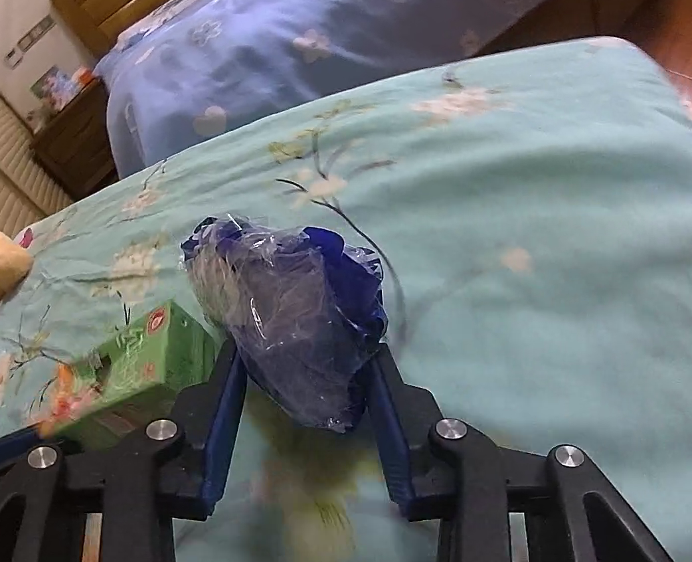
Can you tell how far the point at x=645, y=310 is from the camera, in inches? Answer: Approx. 4.1 inches.
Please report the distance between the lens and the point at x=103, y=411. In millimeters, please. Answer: Approx. 141 millimeters.
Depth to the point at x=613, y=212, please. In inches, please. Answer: Approx. 5.0 inches.
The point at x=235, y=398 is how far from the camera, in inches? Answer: Approx. 3.9 inches.
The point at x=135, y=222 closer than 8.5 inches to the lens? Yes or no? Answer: No.
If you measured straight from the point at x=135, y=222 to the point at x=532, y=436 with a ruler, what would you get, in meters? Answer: Approx. 0.311 meters.
